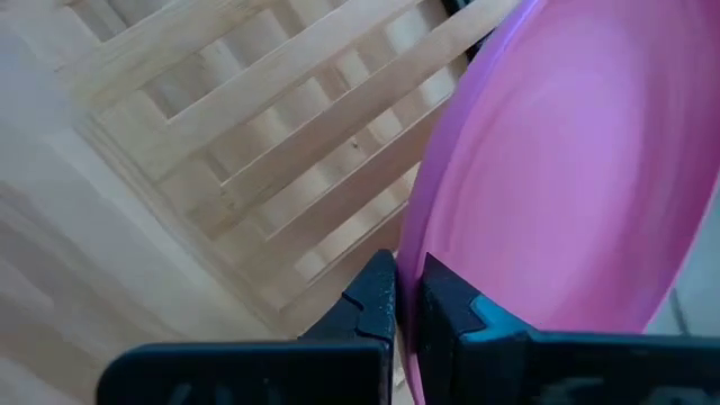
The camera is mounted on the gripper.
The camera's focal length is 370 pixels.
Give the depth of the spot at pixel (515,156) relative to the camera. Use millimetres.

128 mm

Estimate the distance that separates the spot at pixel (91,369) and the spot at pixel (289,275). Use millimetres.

163 mm

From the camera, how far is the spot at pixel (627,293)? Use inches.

7 in

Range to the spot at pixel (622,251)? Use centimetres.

18 cm

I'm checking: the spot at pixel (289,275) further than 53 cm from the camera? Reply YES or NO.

NO

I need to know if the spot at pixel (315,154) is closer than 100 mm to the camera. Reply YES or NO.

NO

